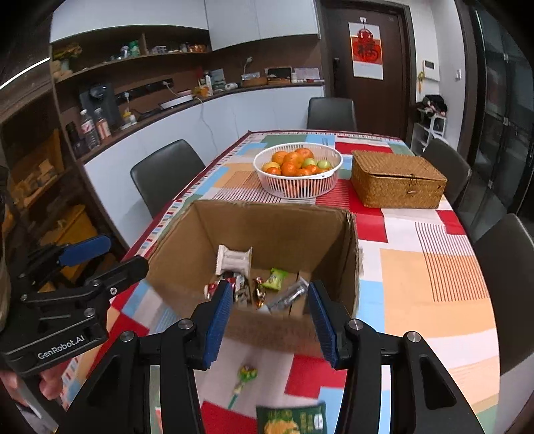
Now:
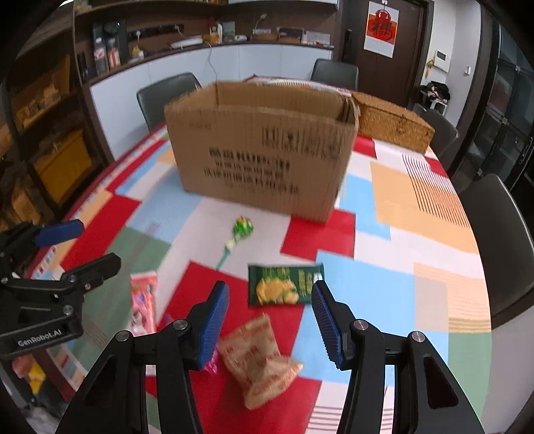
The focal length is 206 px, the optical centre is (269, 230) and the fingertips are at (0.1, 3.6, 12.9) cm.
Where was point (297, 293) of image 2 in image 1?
[299, 431]
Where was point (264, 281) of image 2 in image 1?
[270, 423]
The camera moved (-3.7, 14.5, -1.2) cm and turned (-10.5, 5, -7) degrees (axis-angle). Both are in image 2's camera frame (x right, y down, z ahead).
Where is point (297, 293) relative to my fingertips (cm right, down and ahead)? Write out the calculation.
Match in image 1: (299, 431)
Lens distortion: too large to triangulate
Estimated depth ~ 21.0 cm
Right of the camera ~ 2.9 cm
Down from the camera ~ 6.7 cm
Offset = (right, down, depth) - fingertips = (2.9, 6.7, 21.0) - (0.1, 3.6, 12.9) = (2.8, 3.1, 8.1) cm
Between the fingers? no
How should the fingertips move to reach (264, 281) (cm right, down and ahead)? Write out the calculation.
Match in image 1: (270, 423)
Lens distortion: too large to triangulate
Estimated depth ~ 22.1 cm
Right of the camera ~ -0.6 cm
Down from the camera ~ 5.7 cm
Offset = (right, down, depth) - fingertips = (-0.6, 5.7, 22.1) - (0.1, 3.6, 12.9) = (-0.7, 2.1, 9.2) cm
Between the fingers? no
